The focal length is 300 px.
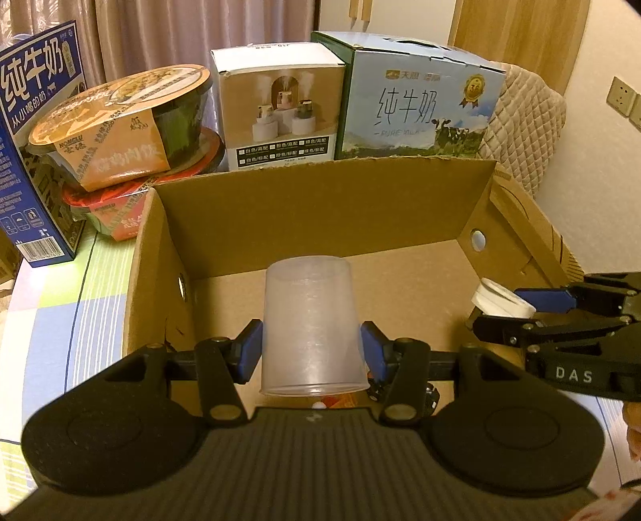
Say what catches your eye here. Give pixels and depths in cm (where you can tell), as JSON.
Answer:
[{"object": "open cardboard box", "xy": [321, 192], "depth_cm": 24.8}, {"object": "translucent plastic cup", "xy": [311, 325], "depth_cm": 13.4}, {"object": "dark blue milk carton", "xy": [27, 167]}, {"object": "plug", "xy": [501, 303], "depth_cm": 17.5}]

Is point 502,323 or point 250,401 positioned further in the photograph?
point 250,401

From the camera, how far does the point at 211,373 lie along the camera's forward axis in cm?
7.6

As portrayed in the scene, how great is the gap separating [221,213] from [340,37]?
9.94 inches

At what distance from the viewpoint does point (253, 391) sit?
0.232 metres

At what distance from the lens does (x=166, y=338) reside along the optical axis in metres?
0.174

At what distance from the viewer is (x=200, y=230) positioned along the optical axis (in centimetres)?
24.5

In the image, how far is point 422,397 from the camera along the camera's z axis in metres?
0.065

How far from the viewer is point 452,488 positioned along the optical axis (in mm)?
36

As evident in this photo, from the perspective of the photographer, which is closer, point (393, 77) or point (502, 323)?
point (502, 323)

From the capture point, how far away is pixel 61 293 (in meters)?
0.268

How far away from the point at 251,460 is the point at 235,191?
20.4 centimetres

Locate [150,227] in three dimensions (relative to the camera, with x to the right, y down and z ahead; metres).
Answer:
(-0.110, -0.018, 0.181)

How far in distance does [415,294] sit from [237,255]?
0.190 m

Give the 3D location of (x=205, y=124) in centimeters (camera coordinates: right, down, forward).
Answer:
(-12.9, -15.5, 31.6)

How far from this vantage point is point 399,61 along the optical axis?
27.2cm

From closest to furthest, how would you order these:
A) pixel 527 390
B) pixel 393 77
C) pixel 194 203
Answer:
pixel 527 390
pixel 194 203
pixel 393 77

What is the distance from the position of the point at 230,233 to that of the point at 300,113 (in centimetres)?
15.2
